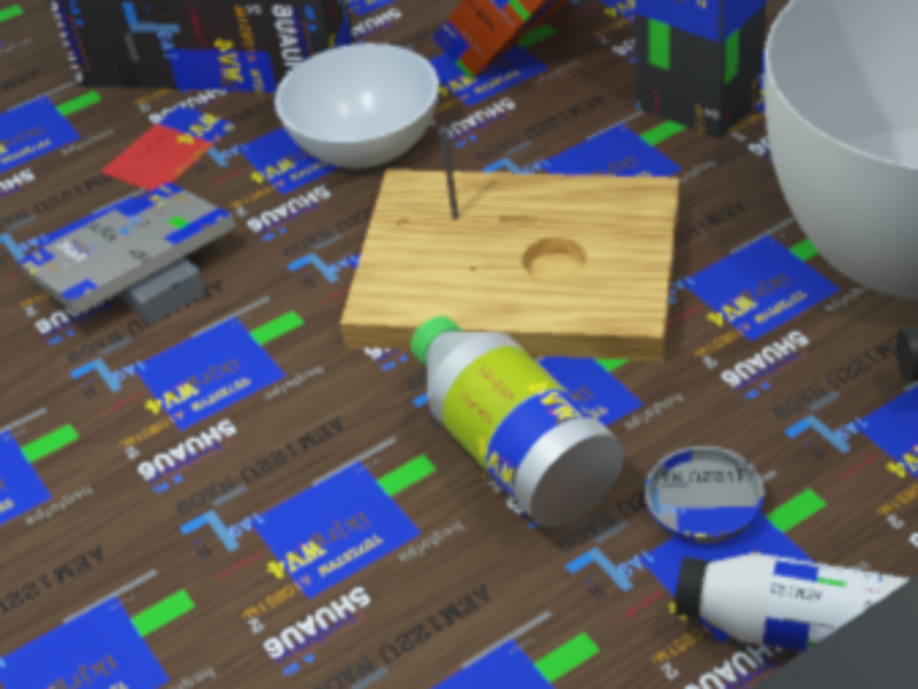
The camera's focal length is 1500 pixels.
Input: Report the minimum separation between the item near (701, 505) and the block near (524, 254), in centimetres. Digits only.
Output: 7.8
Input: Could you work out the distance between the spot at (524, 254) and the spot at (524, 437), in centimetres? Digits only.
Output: 19.1
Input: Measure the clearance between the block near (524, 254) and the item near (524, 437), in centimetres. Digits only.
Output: 1.0
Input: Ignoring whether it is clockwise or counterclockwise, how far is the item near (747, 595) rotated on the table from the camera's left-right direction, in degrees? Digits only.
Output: 17
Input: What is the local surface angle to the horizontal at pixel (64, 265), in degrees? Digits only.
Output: 16
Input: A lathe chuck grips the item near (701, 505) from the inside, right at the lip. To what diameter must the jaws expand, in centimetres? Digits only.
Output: 6.0
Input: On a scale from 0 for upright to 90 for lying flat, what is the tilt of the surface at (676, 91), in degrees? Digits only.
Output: 0
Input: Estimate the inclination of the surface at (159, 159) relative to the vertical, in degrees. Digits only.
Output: 90
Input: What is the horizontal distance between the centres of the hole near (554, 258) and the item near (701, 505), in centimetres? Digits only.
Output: 19.8
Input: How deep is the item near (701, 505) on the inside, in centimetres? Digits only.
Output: 0.8
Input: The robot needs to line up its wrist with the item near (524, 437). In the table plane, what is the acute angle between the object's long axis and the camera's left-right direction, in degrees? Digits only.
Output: 56
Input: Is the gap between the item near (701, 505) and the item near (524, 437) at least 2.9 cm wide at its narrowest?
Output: No.
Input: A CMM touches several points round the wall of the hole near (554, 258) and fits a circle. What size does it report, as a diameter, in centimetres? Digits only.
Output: 4.0
